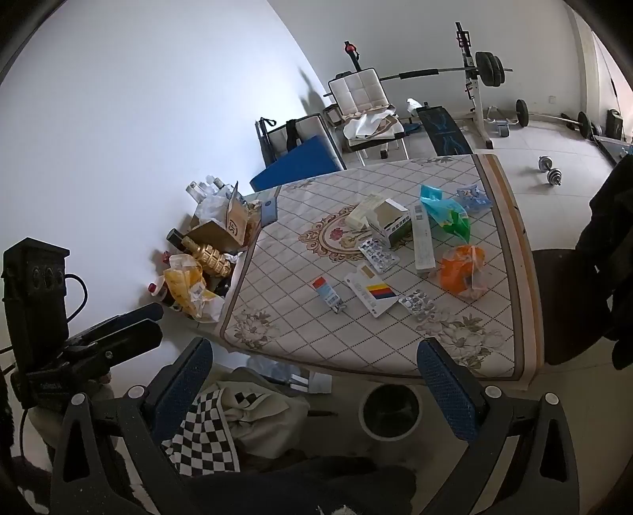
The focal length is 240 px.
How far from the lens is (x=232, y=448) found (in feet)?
2.161

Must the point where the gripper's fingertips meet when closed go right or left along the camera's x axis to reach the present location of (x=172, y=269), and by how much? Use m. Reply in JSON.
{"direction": "left", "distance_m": 0.409}

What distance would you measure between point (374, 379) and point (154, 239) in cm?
91.6

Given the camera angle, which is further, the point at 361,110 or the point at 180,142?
the point at 361,110

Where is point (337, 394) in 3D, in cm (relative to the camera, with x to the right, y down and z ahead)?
(13.0, 65.0, 115.3)

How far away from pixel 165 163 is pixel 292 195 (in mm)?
580

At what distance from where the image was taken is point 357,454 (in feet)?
3.037

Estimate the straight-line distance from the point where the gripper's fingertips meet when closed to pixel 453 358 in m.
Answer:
0.418

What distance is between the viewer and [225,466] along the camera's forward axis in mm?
592

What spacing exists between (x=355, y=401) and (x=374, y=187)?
0.991m

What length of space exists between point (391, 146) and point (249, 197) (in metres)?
1.654

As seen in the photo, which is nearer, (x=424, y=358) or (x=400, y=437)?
(x=424, y=358)

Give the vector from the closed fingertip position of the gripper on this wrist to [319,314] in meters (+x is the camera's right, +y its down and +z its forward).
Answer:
(0.015, 0.077, 0.482)

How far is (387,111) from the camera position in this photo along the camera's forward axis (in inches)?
59.24

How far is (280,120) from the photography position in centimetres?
150.6

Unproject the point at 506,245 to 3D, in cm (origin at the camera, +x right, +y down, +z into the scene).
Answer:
(47.1, -6.0, 45.7)

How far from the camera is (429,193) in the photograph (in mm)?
596

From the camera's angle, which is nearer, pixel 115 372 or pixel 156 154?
pixel 115 372

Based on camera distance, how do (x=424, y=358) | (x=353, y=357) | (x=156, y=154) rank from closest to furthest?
(x=424, y=358)
(x=353, y=357)
(x=156, y=154)

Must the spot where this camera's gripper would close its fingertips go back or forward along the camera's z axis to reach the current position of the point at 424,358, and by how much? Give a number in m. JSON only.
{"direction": "back", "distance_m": 0.031}

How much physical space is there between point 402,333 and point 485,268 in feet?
0.818

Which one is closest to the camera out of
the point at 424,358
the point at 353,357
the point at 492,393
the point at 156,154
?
the point at 492,393

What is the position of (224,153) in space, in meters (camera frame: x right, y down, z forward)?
(-0.458, -0.601, 1.115)

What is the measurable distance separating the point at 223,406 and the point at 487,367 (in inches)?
33.22

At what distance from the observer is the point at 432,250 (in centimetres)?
51.7

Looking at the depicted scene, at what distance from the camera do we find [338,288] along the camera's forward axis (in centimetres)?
62.7

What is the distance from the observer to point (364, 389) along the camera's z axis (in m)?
1.110
